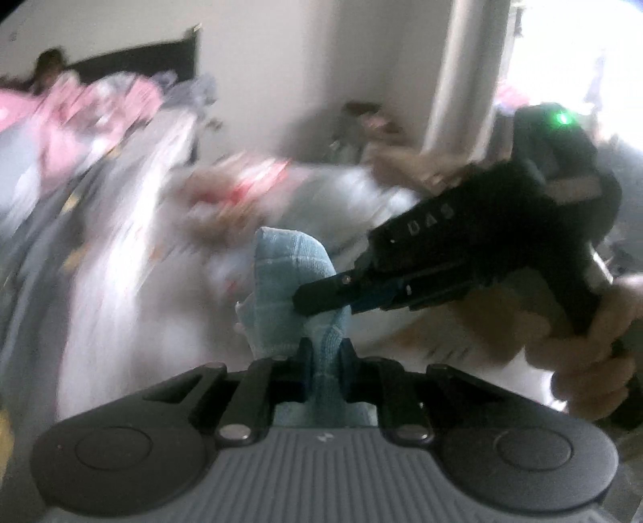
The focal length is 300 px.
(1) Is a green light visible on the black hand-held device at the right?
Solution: Yes, a green light is visible on the device.
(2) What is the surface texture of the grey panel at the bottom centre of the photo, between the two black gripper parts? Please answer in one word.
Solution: Ridged
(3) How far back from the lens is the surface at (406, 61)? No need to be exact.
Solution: about 156cm
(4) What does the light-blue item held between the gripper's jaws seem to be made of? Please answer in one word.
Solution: Fabric
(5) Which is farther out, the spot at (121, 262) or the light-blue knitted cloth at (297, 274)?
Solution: the spot at (121, 262)
